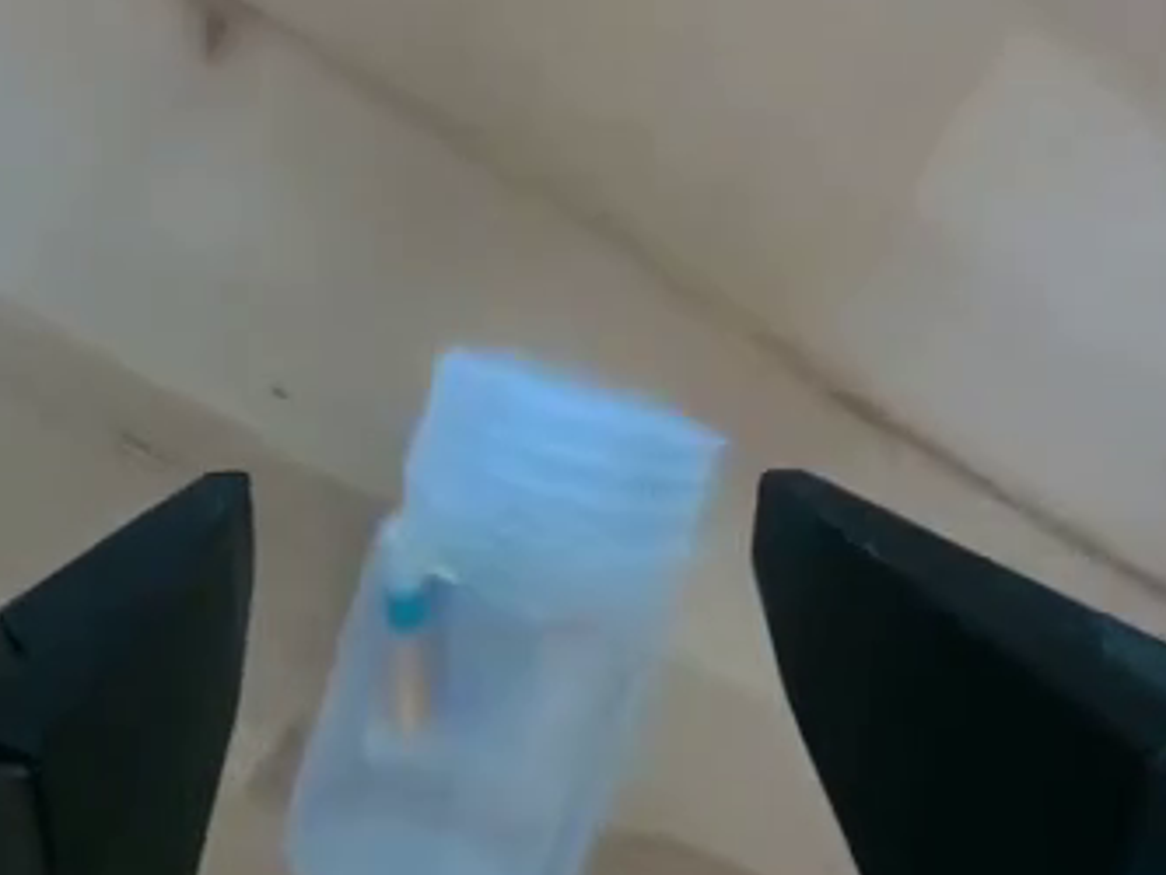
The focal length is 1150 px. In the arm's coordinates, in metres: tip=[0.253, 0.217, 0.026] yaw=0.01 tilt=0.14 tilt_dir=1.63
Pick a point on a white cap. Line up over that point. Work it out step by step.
White cap: pixel (558, 467)
Going straight down, the gripper lands at: (515, 446)
Gap right in the picture ≈ 0.005 m
Gap up in the picture ≈ -0.003 m
Picture right, in the arm's axes = (cos(yaw), sin(yaw)) = (cos(0.01), sin(0.01)) = (1.000, 0.010)
Picture up, in the arm's axes = (-sin(yaw), cos(yaw)) = (-0.010, 1.000)
Move = gap right × picture right + gap up × picture up = 0.005 × (1.000, 0.010) + (-0.003) × (-0.010, 1.000) = (0.005, -0.003) m
Goal = tip + move = (0.253, 0.217) + (0.005, -0.003) = (0.258, 0.214) m
Distance to move = √(0.005² + (-0.003)²) = 0.006 m
Lined up already (within 0.02 m)? 0.006 < 0.02, so yes
